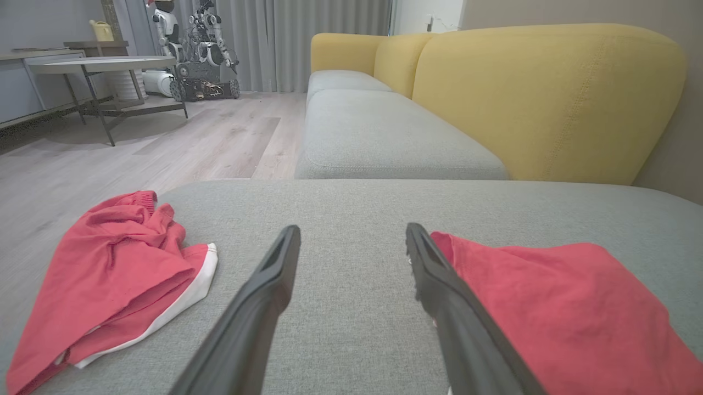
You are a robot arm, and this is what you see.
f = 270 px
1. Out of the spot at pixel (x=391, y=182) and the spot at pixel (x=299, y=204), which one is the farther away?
spot at pixel (x=391, y=182)
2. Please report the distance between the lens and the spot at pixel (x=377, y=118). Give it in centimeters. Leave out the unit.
92.0
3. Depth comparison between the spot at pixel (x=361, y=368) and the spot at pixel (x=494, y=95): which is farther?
spot at pixel (x=494, y=95)
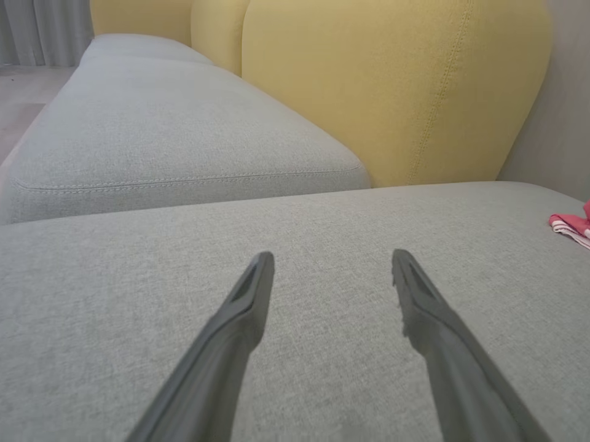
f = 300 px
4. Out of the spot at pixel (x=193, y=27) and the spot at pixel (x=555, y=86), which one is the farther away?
spot at pixel (x=193, y=27)
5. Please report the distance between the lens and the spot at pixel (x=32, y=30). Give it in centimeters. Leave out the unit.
266.7
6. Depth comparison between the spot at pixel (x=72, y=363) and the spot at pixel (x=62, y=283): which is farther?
spot at pixel (x=62, y=283)
